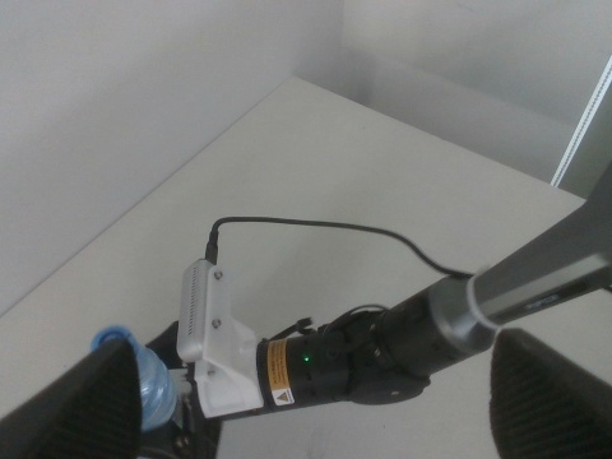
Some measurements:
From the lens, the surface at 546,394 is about 95 mm away.
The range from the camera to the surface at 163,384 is 443 mm.
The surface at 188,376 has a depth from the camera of 425 mm.
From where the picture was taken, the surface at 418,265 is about 674 mm away.
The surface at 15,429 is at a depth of 81 mm.
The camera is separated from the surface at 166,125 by 700 mm.
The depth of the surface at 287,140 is 818 mm.
